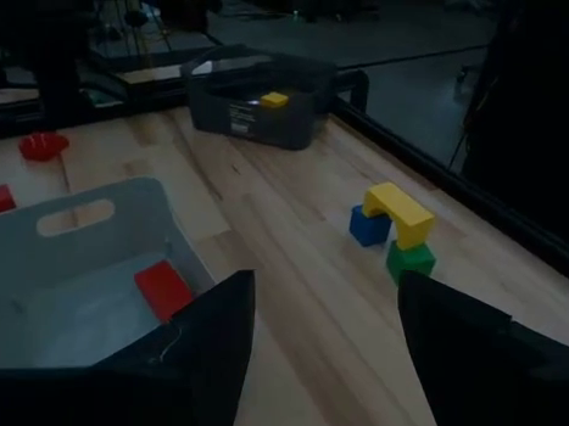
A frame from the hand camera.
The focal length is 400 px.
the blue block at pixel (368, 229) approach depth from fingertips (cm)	26.0
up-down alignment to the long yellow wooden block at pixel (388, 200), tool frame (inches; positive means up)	-2.2
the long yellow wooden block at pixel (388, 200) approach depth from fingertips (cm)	24.6
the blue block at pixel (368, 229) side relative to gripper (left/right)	right
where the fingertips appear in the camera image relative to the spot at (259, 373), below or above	above
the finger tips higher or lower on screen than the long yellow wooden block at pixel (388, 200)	lower
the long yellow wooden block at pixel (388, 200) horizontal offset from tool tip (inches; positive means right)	+2.9
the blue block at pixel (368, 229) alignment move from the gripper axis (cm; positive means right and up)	+6.2, -8.9
